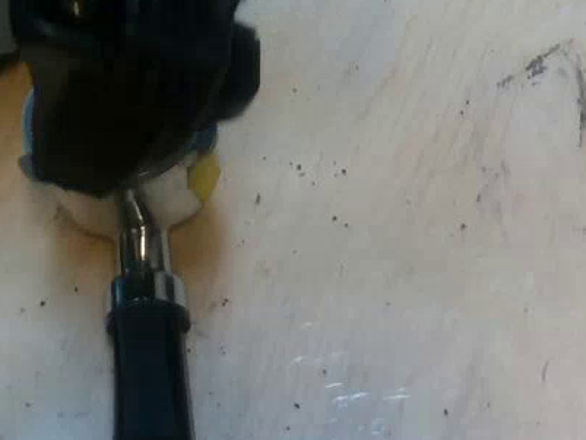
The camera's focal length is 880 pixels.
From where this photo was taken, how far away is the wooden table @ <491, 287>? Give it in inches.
approx. 12 in
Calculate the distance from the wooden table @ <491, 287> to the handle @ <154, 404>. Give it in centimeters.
approx. 12 cm
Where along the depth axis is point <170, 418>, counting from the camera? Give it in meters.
approx. 0.26 m
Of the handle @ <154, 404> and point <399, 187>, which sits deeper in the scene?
point <399, 187>
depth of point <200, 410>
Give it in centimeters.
approx. 28 cm
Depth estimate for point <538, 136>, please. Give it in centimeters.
approx. 33 cm
